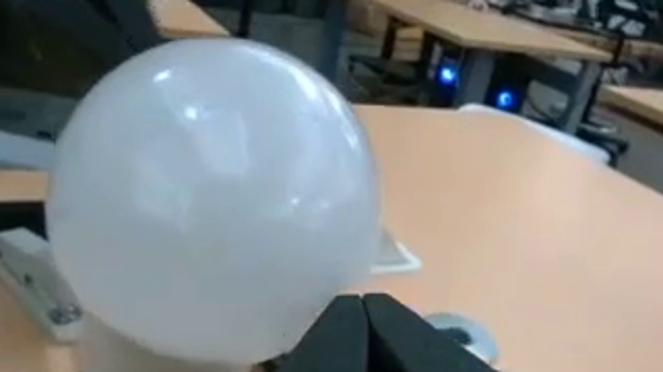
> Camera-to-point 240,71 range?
approx. 12.2 cm
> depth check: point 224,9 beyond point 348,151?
yes
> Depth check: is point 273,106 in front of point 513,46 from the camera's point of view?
yes
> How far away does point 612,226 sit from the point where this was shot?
approx. 91.5 cm
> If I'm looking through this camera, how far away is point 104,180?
approx. 11.1 cm
